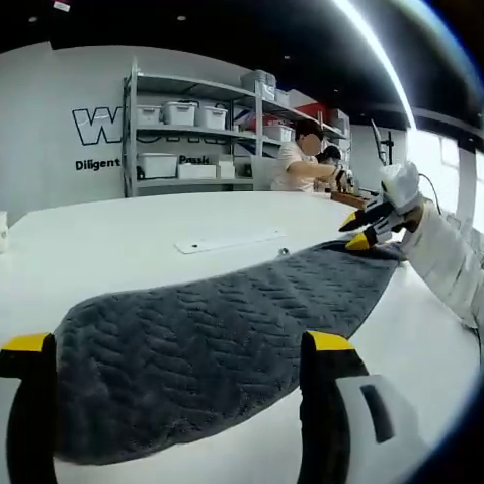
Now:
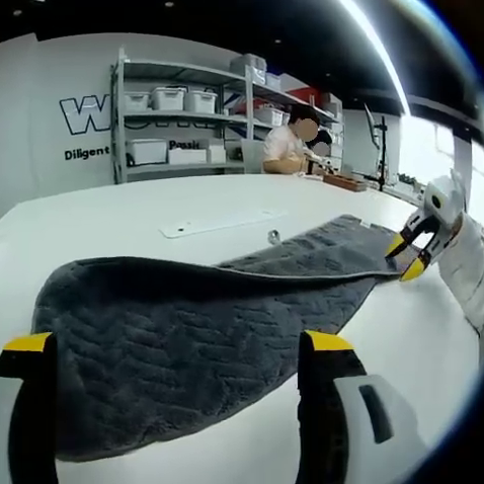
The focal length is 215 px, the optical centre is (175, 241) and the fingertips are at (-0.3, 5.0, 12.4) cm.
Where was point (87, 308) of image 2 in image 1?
[110, 320]
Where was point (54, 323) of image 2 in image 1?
[77, 333]
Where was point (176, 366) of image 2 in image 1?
[197, 373]
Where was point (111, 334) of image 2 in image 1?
[134, 344]
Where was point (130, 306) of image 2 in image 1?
[151, 318]
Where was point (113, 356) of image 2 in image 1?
[136, 365]
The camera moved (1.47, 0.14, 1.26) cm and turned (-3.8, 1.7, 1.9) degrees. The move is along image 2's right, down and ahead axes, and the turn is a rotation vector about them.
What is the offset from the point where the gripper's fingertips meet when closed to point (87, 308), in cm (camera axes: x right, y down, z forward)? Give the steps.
Match in image 1: (110, 320)
Lens distortion: too large to triangulate
Estimated depth ~ 18.1 cm
Right of the camera ~ -8.2 cm
Down from the camera ~ 6.3 cm
Offset = (right, down, depth) - fingertips = (-8.2, 6.3, 18.1) - (-0.3, 5.0, 12.4) = (-7.9, 1.3, 5.7) cm
Between the fingers? no
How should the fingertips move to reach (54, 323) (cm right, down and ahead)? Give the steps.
Match in image 1: (77, 333)
Lens distortion: too large to triangulate
Estimated depth ~ 15.5 cm
Right of the camera ~ -10.6 cm
Down from the camera ~ 7.2 cm
Offset = (right, down, depth) - fingertips = (-10.6, 7.2, 15.5) - (-0.3, 5.0, 12.4) = (-10.3, 2.2, 3.1) cm
Between the fingers? no
